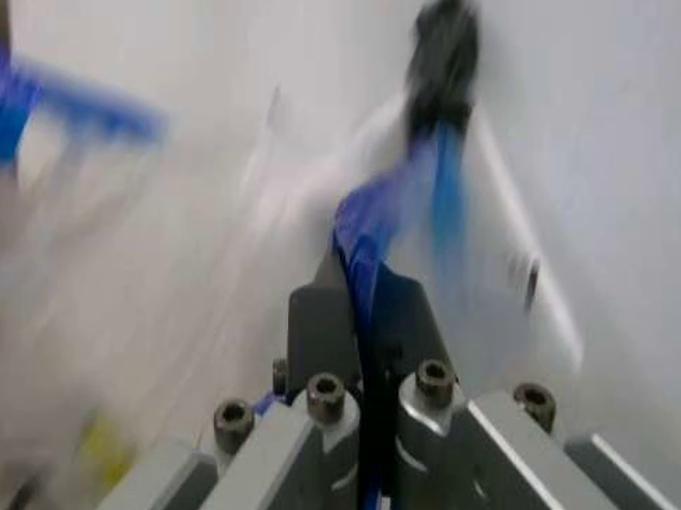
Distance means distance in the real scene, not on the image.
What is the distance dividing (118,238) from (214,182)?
0.742ft

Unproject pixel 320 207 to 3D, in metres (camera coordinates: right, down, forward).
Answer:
(-0.021, -0.036, 0.461)

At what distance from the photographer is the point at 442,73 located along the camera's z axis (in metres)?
0.418

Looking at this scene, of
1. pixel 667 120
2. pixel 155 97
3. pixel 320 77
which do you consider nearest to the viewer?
pixel 667 120

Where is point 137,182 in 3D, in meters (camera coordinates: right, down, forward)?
(-0.313, -0.084, 0.675)

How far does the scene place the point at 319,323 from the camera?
106 millimetres

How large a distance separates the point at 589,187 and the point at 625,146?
1.39 inches

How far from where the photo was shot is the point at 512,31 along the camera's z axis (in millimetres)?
423

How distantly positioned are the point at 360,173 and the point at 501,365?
0.611ft

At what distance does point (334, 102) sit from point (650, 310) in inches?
13.02

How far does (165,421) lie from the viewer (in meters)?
0.713

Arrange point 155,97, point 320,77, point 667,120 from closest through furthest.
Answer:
1. point 667,120
2. point 320,77
3. point 155,97

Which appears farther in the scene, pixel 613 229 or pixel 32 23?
pixel 32 23

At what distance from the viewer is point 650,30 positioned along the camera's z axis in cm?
38.0

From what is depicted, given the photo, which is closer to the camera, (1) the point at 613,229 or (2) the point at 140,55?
(1) the point at 613,229

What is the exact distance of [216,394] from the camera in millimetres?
654

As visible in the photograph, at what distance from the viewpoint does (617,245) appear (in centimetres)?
41.0

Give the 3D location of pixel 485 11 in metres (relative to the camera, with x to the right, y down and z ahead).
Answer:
(0.131, -0.166, 0.430)

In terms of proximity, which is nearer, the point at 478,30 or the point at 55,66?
the point at 478,30

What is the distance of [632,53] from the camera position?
38.7cm

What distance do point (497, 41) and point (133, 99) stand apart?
0.505 m

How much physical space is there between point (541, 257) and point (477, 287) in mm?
56

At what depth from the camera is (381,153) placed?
453 millimetres
